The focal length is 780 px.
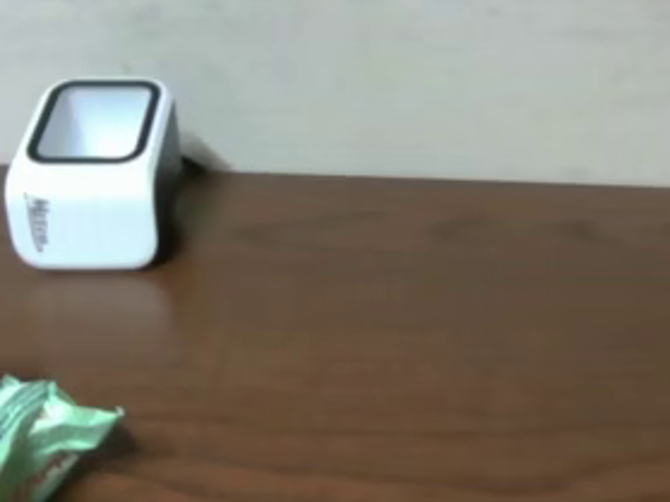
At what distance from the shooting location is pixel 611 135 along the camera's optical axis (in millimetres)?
582

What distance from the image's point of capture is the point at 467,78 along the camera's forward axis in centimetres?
57.7

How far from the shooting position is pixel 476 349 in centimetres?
41.1

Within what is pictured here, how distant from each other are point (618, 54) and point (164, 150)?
324 mm

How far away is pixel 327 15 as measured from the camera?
1.874 feet

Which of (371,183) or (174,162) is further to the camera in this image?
(371,183)

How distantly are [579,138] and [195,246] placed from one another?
0.30 metres

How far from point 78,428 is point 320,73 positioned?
0.36 meters

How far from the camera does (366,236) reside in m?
0.53

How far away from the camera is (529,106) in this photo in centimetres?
58.0

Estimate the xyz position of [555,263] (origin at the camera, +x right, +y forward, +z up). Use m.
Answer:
(0.143, 0.492, -0.008)

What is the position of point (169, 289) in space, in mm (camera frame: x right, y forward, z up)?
(-97, 477, -24)

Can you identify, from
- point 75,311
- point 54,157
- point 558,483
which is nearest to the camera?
point 558,483

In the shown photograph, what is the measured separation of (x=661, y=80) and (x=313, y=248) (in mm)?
285

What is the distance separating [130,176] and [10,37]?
21.4 cm

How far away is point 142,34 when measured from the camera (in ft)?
1.96

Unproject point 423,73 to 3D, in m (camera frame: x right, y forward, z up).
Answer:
(0.067, 0.580, 0.131)

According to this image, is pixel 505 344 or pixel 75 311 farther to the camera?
pixel 75 311

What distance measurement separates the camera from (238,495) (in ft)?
1.06

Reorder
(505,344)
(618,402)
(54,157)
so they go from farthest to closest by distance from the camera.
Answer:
(54,157) → (505,344) → (618,402)

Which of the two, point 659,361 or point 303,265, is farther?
point 303,265

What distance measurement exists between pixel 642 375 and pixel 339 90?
1.048ft

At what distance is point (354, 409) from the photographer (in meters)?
0.37
